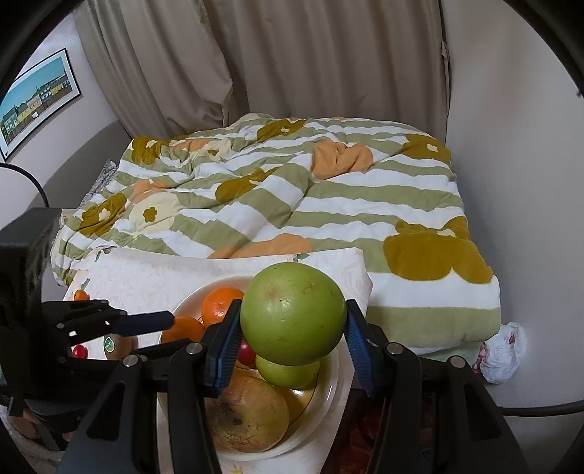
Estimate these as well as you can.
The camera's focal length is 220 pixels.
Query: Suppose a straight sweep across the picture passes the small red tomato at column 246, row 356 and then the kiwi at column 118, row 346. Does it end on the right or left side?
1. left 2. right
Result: 1
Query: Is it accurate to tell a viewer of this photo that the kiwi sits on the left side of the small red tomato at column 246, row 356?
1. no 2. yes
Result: 2
